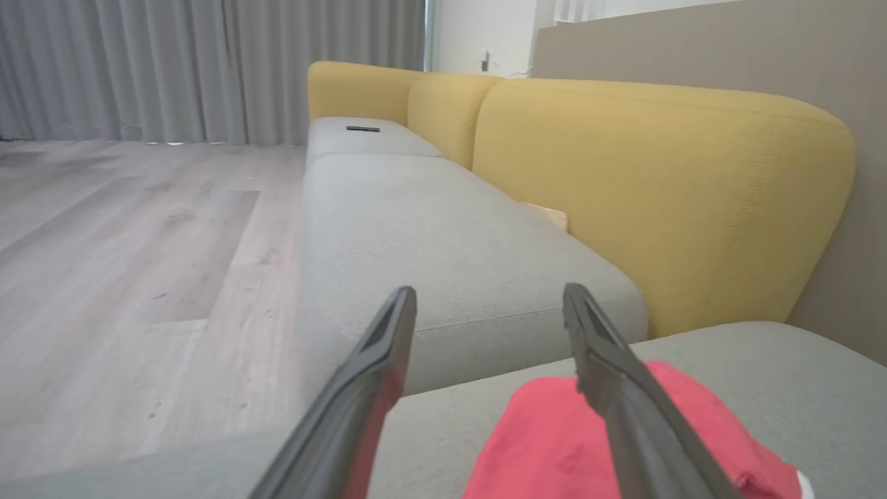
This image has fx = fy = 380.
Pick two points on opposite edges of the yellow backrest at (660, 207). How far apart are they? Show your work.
Actual size ≈ 48.4 cm
Endpoints: (650, 329), (670, 86)
Size in pixels = sqrt((670 - 650)^2 + (329 - 86)^2) = 244 px
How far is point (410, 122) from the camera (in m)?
2.406
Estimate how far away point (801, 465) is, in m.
0.292
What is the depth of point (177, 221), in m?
1.488
